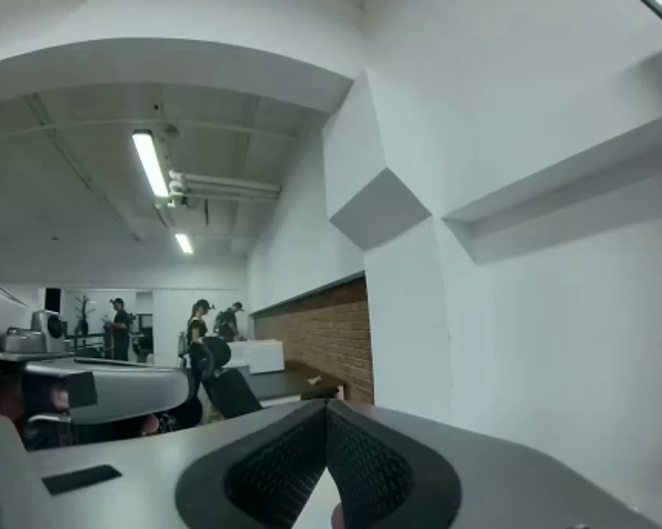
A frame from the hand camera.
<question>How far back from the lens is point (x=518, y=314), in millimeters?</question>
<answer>About 570 millimeters.</answer>
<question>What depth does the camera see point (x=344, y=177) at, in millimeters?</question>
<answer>About 882 millimeters.</answer>
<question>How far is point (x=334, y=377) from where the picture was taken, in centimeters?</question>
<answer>About 153.7 centimeters.</answer>
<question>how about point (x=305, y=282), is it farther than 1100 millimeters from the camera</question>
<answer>Yes.</answer>
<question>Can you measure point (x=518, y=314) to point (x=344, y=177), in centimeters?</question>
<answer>About 76.4 centimeters.</answer>
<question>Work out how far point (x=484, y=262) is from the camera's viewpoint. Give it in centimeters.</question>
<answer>About 69.1 centimeters.</answer>
